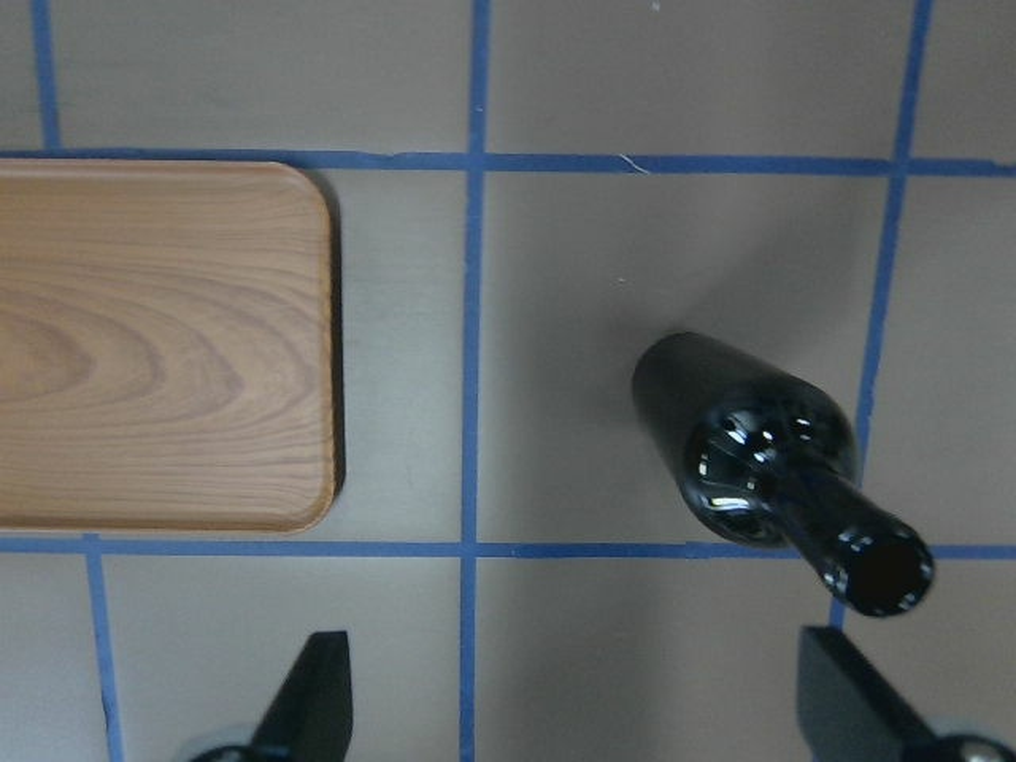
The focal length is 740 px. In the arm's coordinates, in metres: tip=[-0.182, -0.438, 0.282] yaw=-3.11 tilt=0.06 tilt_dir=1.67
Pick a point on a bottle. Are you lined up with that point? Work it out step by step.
Bottle: at (756, 445)
Spot straight below the gripper: (533, 394)
Error right in the image ≈ 0.081 m
Error up in the image ≈ 0.010 m (measured parallel to the ground, though from here the point appears below the landing spot)
Image right, in the arm's axes = (cos(yaw), sin(yaw)) = (cos(-3.11), sin(-3.11)) = (-1.000, -0.032)
Image up, in the arm's axes = (-sin(yaw), cos(yaw)) = (0.032, -1.000)
Move = error right × image right + error up × image up = 0.081 × (-1.000, -0.032) + 0.010 × (0.032, -1.000) = (-0.081, -0.013) m
Goal = tip + move = (-0.182, -0.438) + (-0.081, -0.013) = (-0.263, -0.451) m
Length of the move = √((-0.081)² + (-0.013)²) = 0.082 m
Lined up (within 0.02 m)? 0.082 ≥ 0.02, so no
